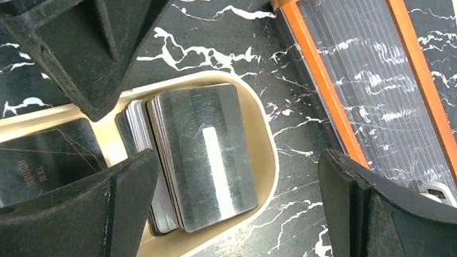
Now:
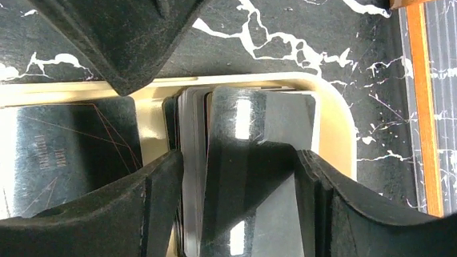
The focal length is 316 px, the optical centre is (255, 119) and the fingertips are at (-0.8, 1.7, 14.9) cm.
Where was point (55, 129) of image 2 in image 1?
[32, 153]
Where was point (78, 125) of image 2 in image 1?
[49, 147]
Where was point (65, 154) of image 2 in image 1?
[44, 171]
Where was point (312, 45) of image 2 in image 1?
[220, 50]
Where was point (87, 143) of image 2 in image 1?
[60, 159]
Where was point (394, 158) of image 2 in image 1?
[314, 121]
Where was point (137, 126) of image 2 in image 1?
[96, 138]
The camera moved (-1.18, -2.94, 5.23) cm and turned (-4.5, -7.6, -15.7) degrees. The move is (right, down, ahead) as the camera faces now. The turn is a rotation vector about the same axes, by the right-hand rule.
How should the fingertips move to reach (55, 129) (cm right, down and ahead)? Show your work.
Same point in image 1: (32, 153)
Lens distortion: small
Without the rotation = (32, 153) rotated by (4.5, 7.6, 15.7) degrees = (91, 75)
Disparity in y = 75 - 129 = -54 px
Pixels from centre = 75 - 119 = -44 px
Depth = (focal length · move down - pixels from centre · move ahead) / disparity = (316 · (-2.94) - (-44) · 5.23) / (-54) = (-929.04 - (-230.12)) / (-54) = -698.92 / (-54) = 12.9 cm
Right of the camera = (x - centre x) · depth / focal length = (55 - 255) · 12.9 / 316 = -8.2 cm
Down from the camera = (y - centre y) · depth / focal length = (129 - 119) · 12.9 / 316 = 0.4 cm
Offset = (right, down, depth) - fingertips = (-8.2, 0.4, 12.9) - (-0.8, 1.7, 14.9) = (-7.4, -1.3, -2.0) cm
Between the fingers? no
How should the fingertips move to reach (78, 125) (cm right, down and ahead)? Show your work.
Same point in image 1: (49, 147)
Lens distortion: small
Without the rotation = (49, 147) rotated by (4.5, 7.6, 15.7) degrees = (107, 74)
Disparity in y = 74 - 125 = -51 px
Pixels from centre = 74 - 119 = -45 px
Depth = (focal length · move down - pixels from centre · move ahead) / disparity = (316 · (-2.94) - (-45) · 5.23) / (-51) = (-929.04 - (-235.35)) / (-51) = -693.69 / (-51) = 13.6 cm
Right of the camera = (x - centre x) · depth / focal length = (78 - 255) · 13.6 / 316 = -7.6 cm
Down from the camera = (y - centre y) · depth / focal length = (125 - 119) · 13.6 / 316 = 0.3 cm
Offset = (right, down, depth) - fingertips = (-7.6, 0.3, 13.6) - (-0.8, 1.7, 14.9) = (-6.8, -1.4, -1.3) cm
Between the fingers? no
